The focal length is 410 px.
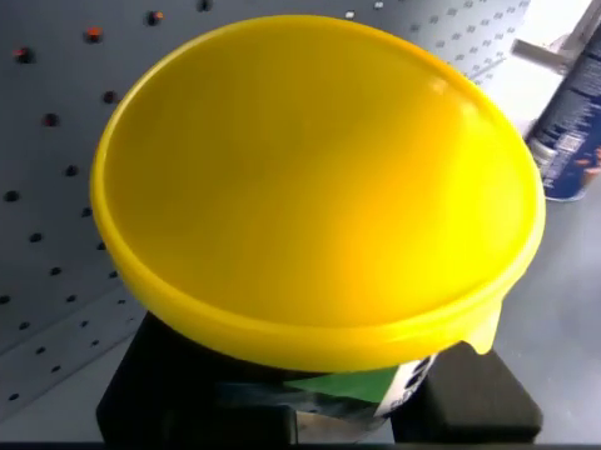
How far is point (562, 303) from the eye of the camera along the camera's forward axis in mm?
312

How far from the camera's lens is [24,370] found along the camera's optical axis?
0.223 m

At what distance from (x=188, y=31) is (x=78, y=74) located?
0.056 m

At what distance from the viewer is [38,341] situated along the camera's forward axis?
22.4 cm

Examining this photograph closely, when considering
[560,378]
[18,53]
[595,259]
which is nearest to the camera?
[18,53]

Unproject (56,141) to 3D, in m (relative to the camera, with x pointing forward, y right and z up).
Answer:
(0.182, -0.114, 0.039)

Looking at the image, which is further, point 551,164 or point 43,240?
point 551,164

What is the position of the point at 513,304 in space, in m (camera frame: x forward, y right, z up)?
(0.307, 0.153, -0.058)

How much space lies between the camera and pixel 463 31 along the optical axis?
1.311 feet

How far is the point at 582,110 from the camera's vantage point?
309 millimetres

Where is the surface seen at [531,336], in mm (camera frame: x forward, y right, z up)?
(289, 156, -76)

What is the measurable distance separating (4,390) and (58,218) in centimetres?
11.1

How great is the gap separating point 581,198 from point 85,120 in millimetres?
417

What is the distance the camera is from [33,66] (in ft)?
0.520

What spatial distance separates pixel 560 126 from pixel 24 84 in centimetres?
35.1

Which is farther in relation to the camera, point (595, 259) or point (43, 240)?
point (595, 259)

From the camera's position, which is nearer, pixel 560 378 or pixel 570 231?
pixel 560 378

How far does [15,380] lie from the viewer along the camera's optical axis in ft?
0.725

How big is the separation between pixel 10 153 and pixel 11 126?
0.012 m

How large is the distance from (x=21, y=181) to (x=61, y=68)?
57 mm

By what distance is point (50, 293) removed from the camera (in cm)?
21.6

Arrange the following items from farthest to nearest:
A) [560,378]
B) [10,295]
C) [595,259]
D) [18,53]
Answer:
[595,259] > [560,378] > [10,295] > [18,53]

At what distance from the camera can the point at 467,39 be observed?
16.16 inches
